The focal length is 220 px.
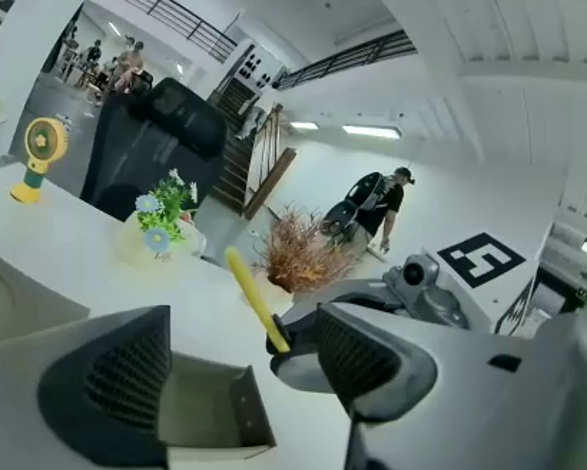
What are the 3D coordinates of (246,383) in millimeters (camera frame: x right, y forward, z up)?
(-55, 265, -201)

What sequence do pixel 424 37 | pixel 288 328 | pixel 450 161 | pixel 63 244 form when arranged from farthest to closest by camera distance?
pixel 450 161
pixel 424 37
pixel 63 244
pixel 288 328

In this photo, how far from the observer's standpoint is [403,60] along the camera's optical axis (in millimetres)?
1913

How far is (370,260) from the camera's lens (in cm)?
270.2

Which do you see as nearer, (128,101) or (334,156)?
(128,101)

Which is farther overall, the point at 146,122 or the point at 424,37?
the point at 424,37

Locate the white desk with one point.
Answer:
[88, 241]

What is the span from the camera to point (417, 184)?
284.6 cm

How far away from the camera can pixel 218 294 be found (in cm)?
45.5

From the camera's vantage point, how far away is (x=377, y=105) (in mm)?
2828

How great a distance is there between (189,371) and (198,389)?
28 millimetres

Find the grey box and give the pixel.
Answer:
(212,413)

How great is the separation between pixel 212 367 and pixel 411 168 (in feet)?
11.42

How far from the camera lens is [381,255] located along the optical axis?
2785 millimetres

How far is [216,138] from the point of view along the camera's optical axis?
0.72 meters

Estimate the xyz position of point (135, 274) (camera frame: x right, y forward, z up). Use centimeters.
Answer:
(-27.1, 31.9, -7.8)

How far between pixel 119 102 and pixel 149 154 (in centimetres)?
20.3

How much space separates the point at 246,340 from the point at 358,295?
29.6 centimetres

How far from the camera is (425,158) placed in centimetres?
285.5
